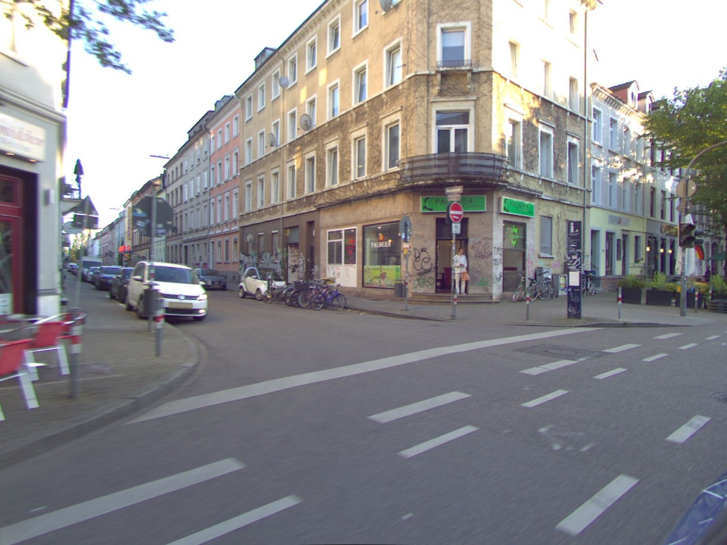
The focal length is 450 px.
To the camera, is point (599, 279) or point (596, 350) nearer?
point (596, 350)

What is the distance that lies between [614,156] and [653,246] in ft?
24.4

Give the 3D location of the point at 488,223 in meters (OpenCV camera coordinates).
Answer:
(4.82, -1.81, 17.47)

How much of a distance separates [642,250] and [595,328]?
20777mm

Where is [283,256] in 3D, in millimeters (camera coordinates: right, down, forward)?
(-5074, -962, 28323)

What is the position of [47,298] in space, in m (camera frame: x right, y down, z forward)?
(-6.84, 0.54, 9.63)

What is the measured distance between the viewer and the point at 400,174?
710 inches

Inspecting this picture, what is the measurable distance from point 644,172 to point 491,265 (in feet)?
58.6

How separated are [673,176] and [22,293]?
38.0 meters

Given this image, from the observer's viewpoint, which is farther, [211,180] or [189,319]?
[211,180]

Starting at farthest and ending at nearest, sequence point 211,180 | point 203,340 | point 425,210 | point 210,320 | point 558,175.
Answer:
1. point 211,180
2. point 558,175
3. point 425,210
4. point 210,320
5. point 203,340

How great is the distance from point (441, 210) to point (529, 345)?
9.72 m

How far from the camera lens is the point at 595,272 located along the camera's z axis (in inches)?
888

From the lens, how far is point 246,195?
34.1 m

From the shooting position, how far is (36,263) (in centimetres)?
942

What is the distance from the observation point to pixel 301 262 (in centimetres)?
2631

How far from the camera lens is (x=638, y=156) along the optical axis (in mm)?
28036

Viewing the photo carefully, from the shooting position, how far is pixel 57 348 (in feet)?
24.9

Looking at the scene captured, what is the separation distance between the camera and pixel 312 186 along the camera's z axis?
26061 millimetres

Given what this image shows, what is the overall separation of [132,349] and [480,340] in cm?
659

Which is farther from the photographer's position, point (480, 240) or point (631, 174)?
point (631, 174)

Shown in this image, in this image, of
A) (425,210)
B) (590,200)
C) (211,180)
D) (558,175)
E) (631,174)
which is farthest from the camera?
(211,180)

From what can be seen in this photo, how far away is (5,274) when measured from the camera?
913cm
